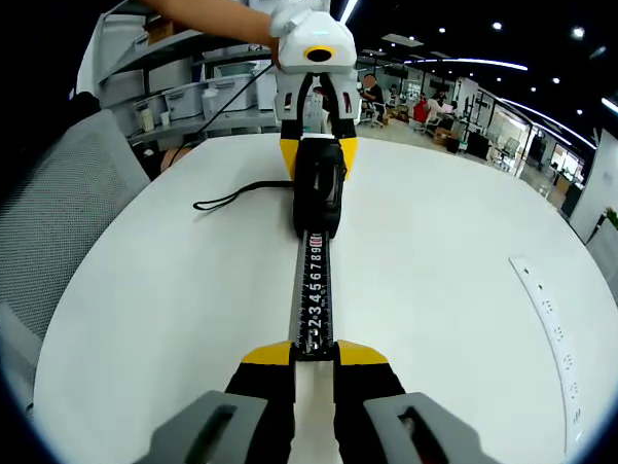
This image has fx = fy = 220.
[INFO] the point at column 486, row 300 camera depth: 155 mm.
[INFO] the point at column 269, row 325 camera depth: 143 mm.
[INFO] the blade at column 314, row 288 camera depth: 153 mm.
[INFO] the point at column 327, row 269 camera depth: 167 mm.
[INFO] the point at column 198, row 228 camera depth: 224 mm.
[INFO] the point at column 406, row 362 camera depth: 120 mm.
